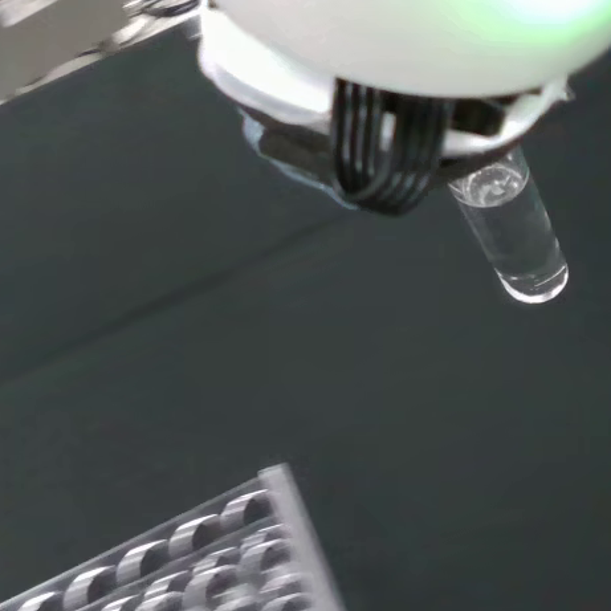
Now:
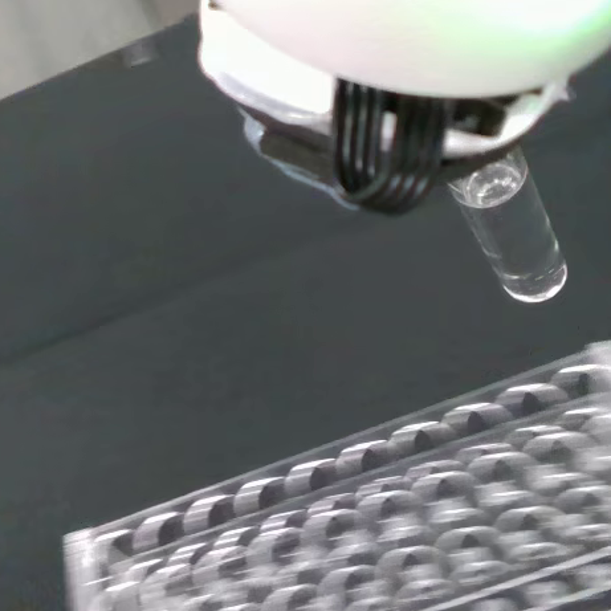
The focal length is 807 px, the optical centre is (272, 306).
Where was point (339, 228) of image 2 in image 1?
[90, 340]
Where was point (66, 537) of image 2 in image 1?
out of view
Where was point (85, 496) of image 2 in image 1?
out of view
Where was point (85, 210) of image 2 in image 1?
out of view
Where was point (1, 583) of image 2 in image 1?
out of view
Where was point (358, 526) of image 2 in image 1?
out of view
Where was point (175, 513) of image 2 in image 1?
out of view
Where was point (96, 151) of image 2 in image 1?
out of view
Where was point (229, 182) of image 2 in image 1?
out of view
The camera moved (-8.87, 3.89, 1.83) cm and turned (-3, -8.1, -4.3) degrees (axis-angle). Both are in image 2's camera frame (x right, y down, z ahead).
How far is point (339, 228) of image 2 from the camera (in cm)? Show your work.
Same point in image 1: (90, 340)
Lens distortion: small
Corrected for the turn = (90, 340) rotated by (3, 8.1, 4.3) degrees = (207, 288)
Disparity in x = 207 - 339 = -132 px
Pixels from centre = 207 - 272 = -65 px
Depth = (focal length × move right - pixels from centre × move ahead) / disparity = (807 × (-8.87) - (-65) × 1.83) / (-132) = (-7158.09 - (-118.95)) / (-132) = -7039.14 / (-132) = 53.3 cm
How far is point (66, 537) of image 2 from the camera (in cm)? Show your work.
Same point in image 1: out of view, so can't triangulate
Depth ≈ 44.4 cm
